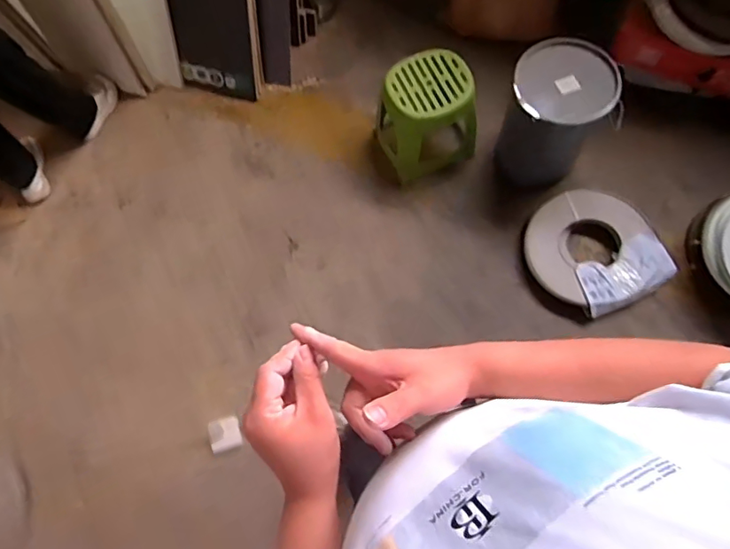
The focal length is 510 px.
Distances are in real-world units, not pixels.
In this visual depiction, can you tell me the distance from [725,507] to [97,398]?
1735 millimetres

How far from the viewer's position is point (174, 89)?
1.952 m

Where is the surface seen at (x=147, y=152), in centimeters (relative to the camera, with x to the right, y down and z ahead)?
(-82.1, -45.9, 192.8)

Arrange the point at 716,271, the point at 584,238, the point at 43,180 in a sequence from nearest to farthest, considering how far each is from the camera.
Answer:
the point at 716,271 → the point at 584,238 → the point at 43,180

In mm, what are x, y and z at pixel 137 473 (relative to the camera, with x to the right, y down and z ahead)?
(-685, 598, 1548)

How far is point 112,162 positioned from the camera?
1923mm

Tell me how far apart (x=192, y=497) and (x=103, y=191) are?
112.2 cm

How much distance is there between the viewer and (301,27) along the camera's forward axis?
1993 mm

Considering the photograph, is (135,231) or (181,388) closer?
(181,388)

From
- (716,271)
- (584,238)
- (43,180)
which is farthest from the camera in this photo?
(43,180)

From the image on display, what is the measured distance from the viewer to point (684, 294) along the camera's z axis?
5.010 ft

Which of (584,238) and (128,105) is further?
(128,105)

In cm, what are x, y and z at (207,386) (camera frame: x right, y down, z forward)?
(-48.3, 34.3, 157.9)

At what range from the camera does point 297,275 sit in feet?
5.593

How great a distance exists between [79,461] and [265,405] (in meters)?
1.429

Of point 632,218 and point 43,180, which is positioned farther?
point 43,180

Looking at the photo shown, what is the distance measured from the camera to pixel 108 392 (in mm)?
1618

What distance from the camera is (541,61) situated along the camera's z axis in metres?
1.438

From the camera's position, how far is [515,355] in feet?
1.563

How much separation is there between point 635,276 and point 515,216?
41.0 cm

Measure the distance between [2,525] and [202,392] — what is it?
2.177 ft

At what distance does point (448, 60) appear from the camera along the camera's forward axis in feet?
5.268

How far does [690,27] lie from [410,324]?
1232mm
